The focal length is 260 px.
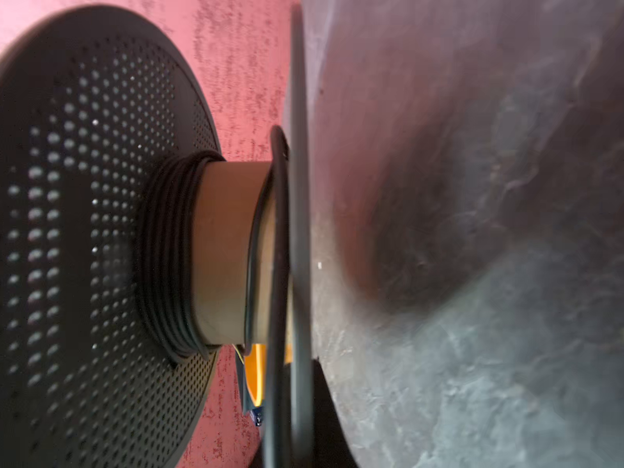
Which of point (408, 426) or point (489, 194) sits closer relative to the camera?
point (489, 194)

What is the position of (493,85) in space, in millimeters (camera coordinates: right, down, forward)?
(74, -57, 111)

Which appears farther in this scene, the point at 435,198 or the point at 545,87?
the point at 435,198

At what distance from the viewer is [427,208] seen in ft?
0.48

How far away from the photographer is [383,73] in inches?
7.03

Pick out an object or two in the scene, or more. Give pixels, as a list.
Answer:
- thin black cord (171,259)

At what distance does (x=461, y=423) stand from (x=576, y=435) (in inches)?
1.88

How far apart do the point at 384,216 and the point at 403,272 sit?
0.125 ft

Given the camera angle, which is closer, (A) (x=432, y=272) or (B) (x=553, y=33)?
(B) (x=553, y=33)

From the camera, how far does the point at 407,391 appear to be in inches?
6.48

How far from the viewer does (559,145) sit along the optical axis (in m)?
0.09

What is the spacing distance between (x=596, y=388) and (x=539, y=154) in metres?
0.07

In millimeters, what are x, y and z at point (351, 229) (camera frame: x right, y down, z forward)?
(33, -4, 226)

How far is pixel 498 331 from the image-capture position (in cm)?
11.2

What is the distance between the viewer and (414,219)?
6.12 inches

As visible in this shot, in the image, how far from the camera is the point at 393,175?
17.3 cm

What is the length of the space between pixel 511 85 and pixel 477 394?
0.398 feet

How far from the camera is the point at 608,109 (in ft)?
0.26
